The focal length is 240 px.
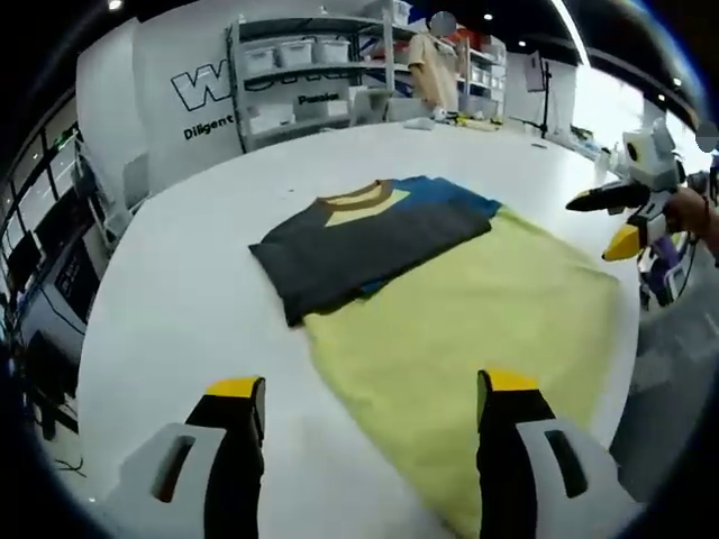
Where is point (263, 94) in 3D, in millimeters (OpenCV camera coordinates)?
(-1051, -1803, 1803)

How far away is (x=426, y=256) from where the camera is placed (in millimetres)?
254

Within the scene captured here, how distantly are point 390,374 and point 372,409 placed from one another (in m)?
0.03

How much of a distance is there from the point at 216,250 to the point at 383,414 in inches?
12.07

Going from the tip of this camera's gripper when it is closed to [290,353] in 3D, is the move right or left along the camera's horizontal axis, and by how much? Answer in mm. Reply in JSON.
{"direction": "left", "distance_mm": 59}

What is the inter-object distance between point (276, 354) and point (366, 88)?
2598 mm

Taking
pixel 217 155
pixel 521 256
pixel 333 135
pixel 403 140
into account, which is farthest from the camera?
pixel 217 155

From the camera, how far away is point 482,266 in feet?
0.80

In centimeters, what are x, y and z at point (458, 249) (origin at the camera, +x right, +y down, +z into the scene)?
(11.0, -2.3, 26.6)

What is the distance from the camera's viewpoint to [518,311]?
193 millimetres

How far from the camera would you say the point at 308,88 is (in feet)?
6.69

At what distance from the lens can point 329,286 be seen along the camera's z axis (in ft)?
0.72

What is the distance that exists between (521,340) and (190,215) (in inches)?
23.88

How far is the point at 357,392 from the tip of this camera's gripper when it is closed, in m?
0.05

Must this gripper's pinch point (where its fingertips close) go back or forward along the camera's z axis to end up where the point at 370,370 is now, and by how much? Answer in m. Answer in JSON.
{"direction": "forward", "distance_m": 0.043}

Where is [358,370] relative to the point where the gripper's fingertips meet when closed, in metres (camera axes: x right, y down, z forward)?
(-0.002, 0.025, 0.043)

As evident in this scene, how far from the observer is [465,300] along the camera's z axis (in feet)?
0.69

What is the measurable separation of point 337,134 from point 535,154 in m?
0.84

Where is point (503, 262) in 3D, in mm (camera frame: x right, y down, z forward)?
(162, -9, 246)

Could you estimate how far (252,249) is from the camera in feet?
0.93

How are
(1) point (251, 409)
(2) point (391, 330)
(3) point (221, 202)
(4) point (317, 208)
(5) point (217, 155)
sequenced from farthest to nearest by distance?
(5) point (217, 155) > (3) point (221, 202) > (4) point (317, 208) > (2) point (391, 330) > (1) point (251, 409)

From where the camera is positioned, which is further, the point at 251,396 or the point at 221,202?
the point at 221,202

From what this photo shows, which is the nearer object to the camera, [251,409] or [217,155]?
[251,409]

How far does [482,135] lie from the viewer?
2.976ft

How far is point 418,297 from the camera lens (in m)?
0.22

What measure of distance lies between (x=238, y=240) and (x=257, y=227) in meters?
0.04

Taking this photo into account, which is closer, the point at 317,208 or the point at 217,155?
the point at 317,208
